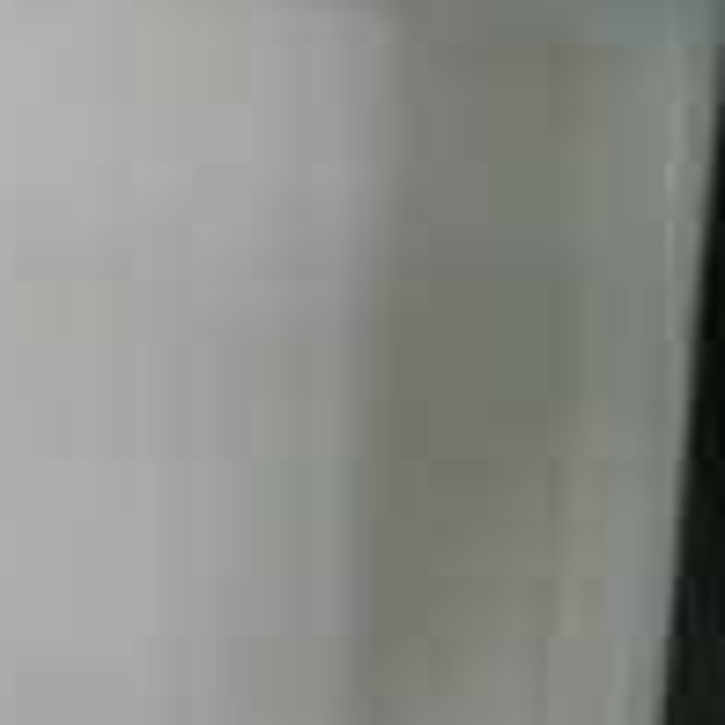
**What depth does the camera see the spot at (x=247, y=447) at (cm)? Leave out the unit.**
20.6

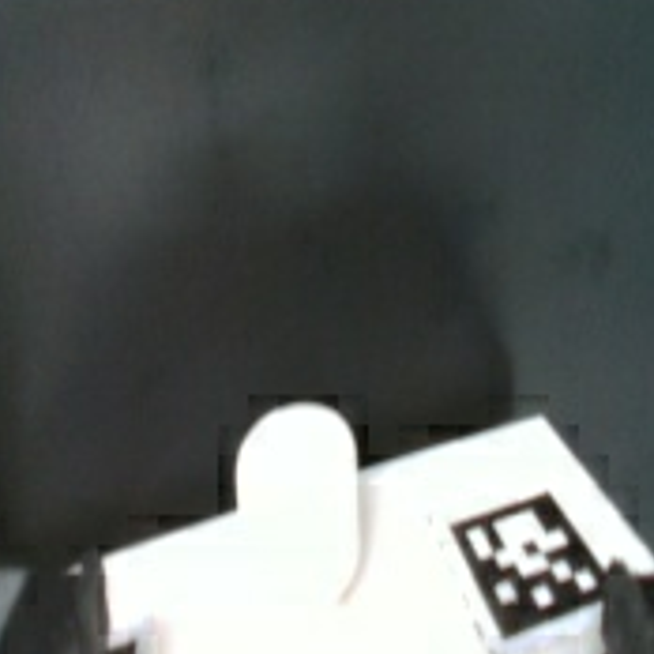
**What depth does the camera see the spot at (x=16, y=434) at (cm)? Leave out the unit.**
11.4

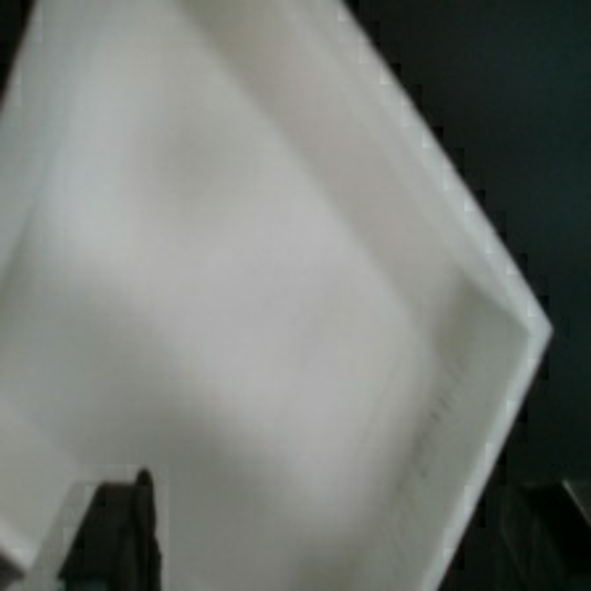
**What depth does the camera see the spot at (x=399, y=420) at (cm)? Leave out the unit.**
23.3

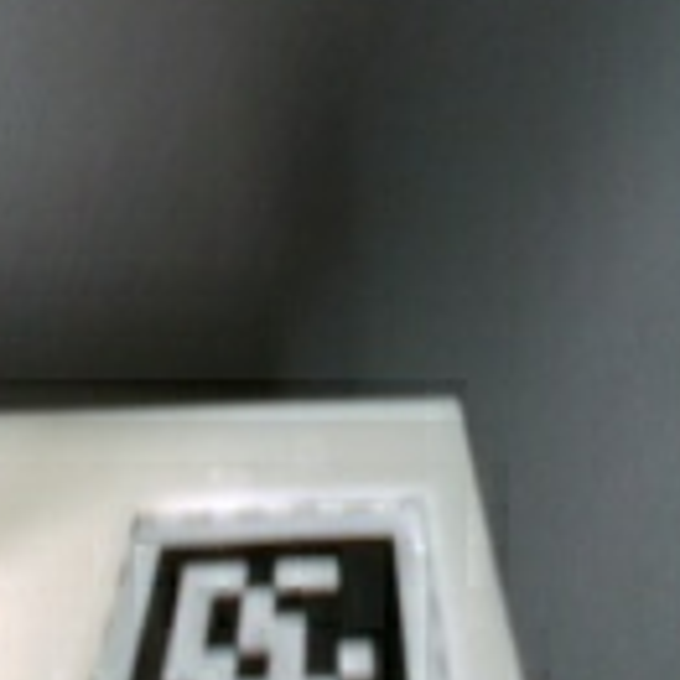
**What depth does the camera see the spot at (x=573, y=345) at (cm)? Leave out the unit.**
12.2

